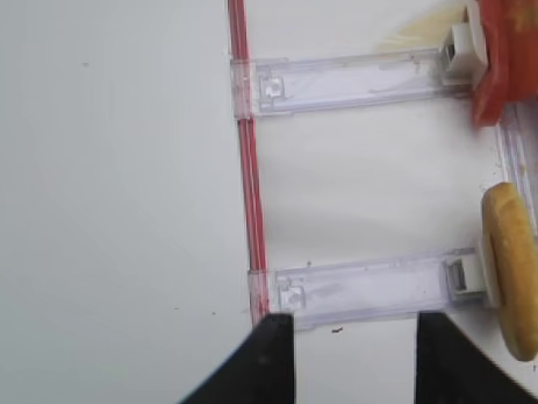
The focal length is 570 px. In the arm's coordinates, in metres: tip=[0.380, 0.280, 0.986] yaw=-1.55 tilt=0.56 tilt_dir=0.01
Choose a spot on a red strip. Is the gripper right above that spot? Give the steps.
Red strip: at (262, 295)
Going straight down, the gripper lands at: (346, 337)
Gap right in the picture ~ -0.052 m
Gap up in the picture ~ 0.025 m
Picture right, in the arm's axes = (cos(yaw), sin(yaw)) = (cos(-1.55), sin(-1.55)) = (0.021, -1.000)
Picture up, in the arm's axes = (-sin(yaw), cos(yaw)) = (1.000, 0.021)
Move = gap right * picture right + gap up * picture up = -0.052 * (0.021, -1.000) + 0.025 * (1.000, 0.021) = (0.024, 0.053) m
Goal = tip + move = (0.380, 0.280) + (0.024, 0.053) = (0.404, 0.333) m
Distance to move = sqrt(0.024**2 + 0.053**2) = 0.058 m
Lined up (within 0.02 m)? 0.058 >= 0.02, so no
